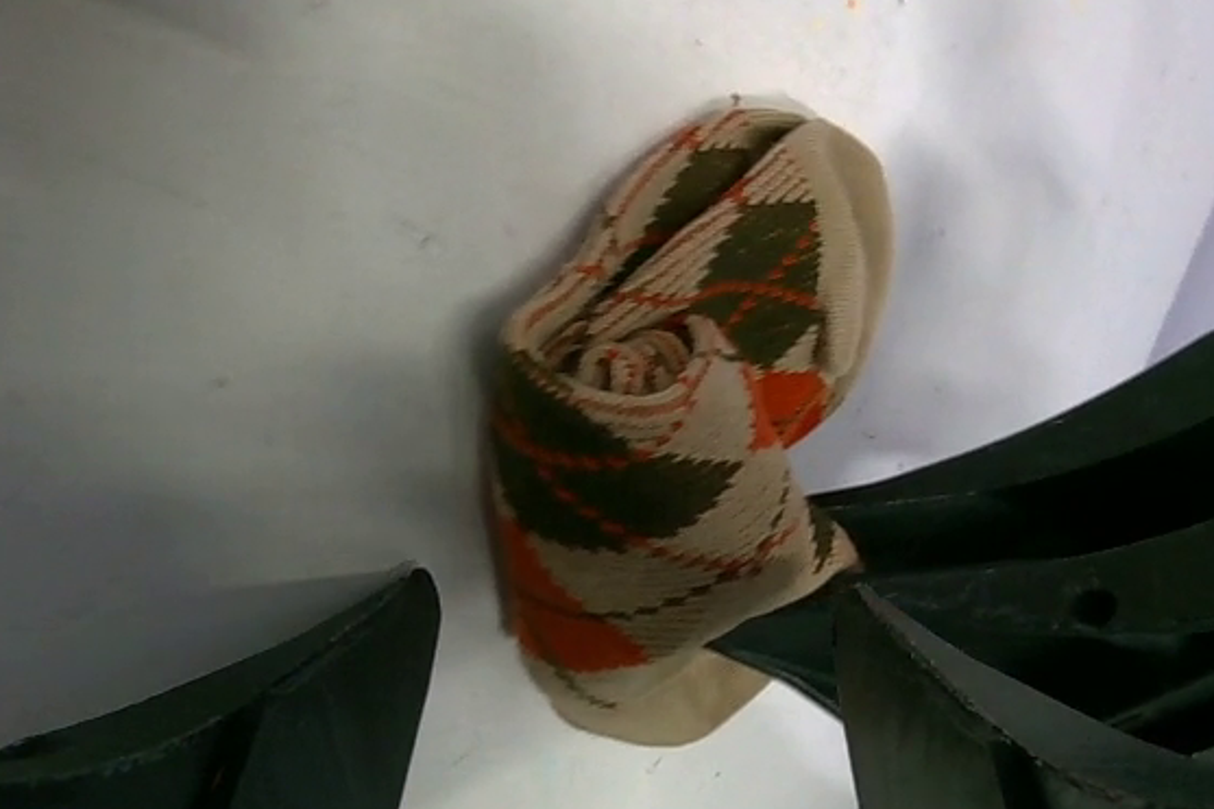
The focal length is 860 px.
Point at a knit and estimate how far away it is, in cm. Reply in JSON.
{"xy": [696, 341], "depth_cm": 14.4}
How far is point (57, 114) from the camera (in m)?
0.09
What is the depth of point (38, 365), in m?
0.10
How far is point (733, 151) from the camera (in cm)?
15.9
